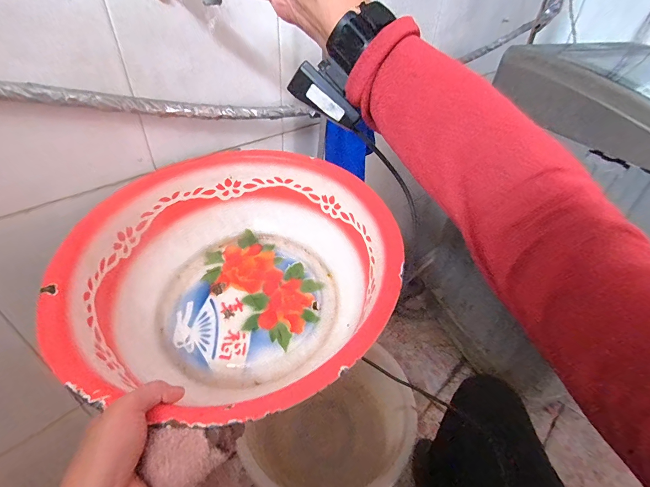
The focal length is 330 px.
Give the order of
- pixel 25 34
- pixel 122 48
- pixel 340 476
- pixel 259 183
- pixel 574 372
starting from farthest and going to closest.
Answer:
pixel 340 476 > pixel 259 183 > pixel 122 48 > pixel 25 34 > pixel 574 372

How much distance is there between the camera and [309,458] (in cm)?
89.2

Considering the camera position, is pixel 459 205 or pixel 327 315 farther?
pixel 327 315

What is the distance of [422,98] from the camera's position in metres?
0.245

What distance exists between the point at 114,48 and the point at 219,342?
1.266 ft

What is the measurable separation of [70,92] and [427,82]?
395 millimetres

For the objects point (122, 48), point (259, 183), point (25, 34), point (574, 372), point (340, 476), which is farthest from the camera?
point (340, 476)

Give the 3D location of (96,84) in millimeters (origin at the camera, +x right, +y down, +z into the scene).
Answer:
(-277, -193, 402)

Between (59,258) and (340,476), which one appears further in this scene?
(340,476)

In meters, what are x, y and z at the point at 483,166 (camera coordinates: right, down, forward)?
(0.108, -0.053, 0.227)

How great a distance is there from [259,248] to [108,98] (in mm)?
280

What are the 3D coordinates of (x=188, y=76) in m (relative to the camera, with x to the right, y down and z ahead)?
(-0.195, -0.239, 0.475)

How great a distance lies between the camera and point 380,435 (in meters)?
0.931

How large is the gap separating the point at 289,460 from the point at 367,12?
0.985 meters

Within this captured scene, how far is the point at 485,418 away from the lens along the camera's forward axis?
58.0cm

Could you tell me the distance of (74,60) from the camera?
382 millimetres

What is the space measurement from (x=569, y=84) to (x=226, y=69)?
64.8 cm

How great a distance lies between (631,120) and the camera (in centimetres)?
57.3

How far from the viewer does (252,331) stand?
44.1cm

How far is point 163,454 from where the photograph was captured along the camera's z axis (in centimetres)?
23.9

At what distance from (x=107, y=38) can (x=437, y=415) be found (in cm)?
115.0

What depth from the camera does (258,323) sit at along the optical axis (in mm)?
447

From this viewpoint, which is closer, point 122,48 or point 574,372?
point 574,372
